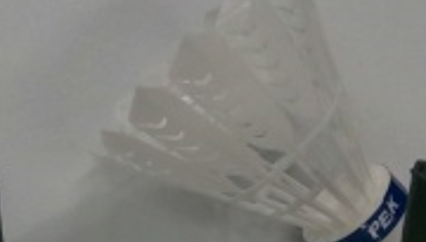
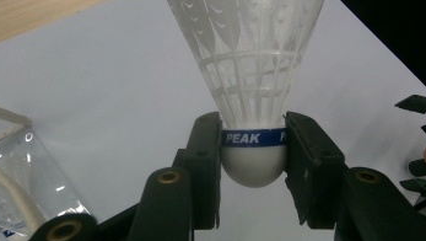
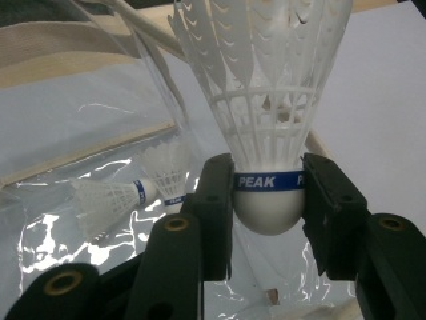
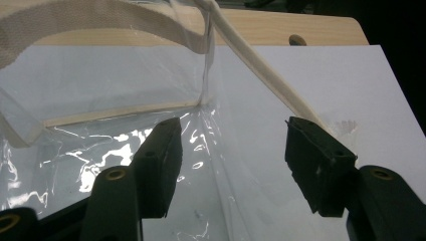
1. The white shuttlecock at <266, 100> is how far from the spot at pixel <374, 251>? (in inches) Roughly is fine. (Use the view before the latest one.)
2
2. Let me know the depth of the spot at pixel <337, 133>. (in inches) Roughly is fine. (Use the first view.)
5
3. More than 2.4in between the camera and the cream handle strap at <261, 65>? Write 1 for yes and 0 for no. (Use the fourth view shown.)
1
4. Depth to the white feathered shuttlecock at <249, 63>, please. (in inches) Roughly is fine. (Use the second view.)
3
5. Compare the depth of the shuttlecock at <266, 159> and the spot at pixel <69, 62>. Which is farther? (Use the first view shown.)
spot at pixel <69, 62>
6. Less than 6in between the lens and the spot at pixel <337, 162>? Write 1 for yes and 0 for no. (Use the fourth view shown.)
1
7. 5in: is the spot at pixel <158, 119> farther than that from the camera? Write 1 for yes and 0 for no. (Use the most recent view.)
1
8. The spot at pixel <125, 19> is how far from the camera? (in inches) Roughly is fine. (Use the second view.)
15
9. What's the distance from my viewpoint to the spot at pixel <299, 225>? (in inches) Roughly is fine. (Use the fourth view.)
13
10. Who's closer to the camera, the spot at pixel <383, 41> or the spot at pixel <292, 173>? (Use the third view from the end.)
spot at pixel <292, 173>
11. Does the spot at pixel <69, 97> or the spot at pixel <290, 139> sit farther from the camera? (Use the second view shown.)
spot at pixel <69, 97>
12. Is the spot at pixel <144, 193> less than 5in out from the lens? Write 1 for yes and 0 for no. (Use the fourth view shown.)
1
